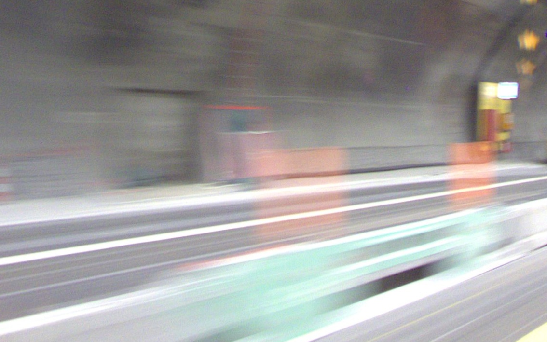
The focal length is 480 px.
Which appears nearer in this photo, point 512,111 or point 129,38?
point 129,38

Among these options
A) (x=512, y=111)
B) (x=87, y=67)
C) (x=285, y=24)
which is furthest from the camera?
(x=512, y=111)

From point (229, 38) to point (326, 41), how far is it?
10.0ft

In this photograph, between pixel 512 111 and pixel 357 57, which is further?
pixel 512 111

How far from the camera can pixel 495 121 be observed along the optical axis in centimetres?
1775

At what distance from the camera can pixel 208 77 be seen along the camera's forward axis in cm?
1116

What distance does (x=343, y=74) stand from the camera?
13.7 metres

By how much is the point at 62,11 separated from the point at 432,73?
1201cm

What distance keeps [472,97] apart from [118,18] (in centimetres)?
1403

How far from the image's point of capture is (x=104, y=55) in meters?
9.59

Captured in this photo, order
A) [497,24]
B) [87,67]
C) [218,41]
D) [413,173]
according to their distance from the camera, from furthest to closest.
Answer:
[497,24] > [413,173] > [218,41] > [87,67]

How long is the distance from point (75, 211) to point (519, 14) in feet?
52.8

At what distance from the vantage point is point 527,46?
62.0 ft

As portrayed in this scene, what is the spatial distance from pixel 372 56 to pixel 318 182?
478cm

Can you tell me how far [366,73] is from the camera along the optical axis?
14.4 metres

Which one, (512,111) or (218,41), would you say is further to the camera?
(512,111)

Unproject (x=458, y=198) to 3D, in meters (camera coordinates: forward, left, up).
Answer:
(9.62, -3.77, -0.54)

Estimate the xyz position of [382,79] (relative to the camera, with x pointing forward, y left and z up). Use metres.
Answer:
(14.85, -3.47, 2.78)

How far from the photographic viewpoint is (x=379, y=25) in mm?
13582

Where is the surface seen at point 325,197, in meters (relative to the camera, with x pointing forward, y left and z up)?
(9.93, -1.08, -0.51)

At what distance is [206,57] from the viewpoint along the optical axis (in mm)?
10969

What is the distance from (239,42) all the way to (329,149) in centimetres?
411

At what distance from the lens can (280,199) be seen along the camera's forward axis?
9597 millimetres
